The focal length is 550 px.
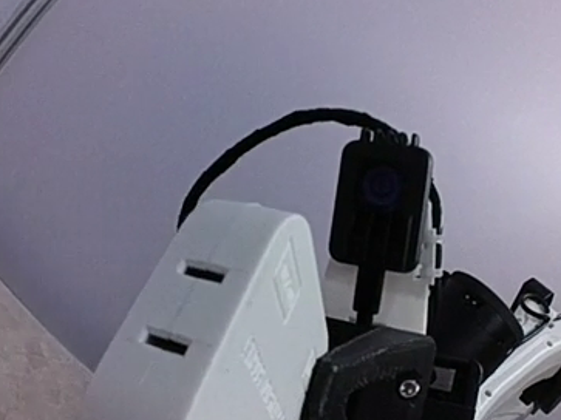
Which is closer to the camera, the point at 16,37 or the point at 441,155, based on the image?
the point at 441,155

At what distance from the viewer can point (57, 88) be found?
0.754 meters

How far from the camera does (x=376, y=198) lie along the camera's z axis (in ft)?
0.668

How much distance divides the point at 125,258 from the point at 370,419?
620mm

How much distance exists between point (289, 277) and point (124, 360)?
33 mm

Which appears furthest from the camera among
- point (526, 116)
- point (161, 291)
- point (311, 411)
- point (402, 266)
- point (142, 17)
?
point (142, 17)

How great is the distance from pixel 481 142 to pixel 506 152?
3.6 cm

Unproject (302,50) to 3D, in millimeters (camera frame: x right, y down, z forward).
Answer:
(27, -215, 715)

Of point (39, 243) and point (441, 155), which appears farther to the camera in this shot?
point (39, 243)

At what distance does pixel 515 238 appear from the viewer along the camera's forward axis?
0.675 m

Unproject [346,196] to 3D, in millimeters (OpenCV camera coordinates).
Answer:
(25, -5, 208)

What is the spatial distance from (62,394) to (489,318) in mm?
481

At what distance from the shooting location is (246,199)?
0.718m

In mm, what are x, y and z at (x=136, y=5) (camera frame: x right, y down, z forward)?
(-213, -297, 744)

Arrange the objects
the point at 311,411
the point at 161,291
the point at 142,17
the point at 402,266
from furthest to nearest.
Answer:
the point at 142,17, the point at 402,266, the point at 311,411, the point at 161,291

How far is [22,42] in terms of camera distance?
76.3 cm

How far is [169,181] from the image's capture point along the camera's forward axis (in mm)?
730

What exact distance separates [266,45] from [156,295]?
2.241 feet

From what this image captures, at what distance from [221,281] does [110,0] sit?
30.84 inches

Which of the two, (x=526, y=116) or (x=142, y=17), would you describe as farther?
(x=142, y=17)

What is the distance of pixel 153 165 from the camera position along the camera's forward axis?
0.733 m

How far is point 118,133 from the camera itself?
74.0 cm

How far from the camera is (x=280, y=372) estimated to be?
97 mm
